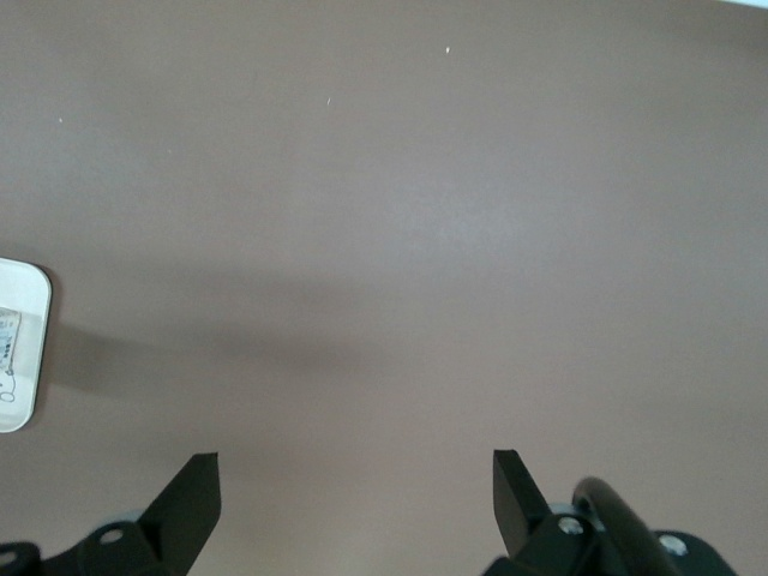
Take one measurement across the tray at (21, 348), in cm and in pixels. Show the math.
Real size ≈ 20.5 cm
Edge pixels: (26, 263), (26, 423)
Size in the image = 423 - 263 = 160 px
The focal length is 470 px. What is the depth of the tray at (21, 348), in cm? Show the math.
Distance from the camera = focal length × real size / size in the image = 470 × 20.5 / 160 = 60.2 cm
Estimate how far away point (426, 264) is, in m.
0.584
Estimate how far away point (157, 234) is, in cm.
57.4
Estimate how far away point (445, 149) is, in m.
0.569
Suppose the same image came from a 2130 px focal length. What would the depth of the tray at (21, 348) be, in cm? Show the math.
Distance from the camera = focal length × real size / size in the image = 2130 × 20.5 / 160 = 272.9 cm
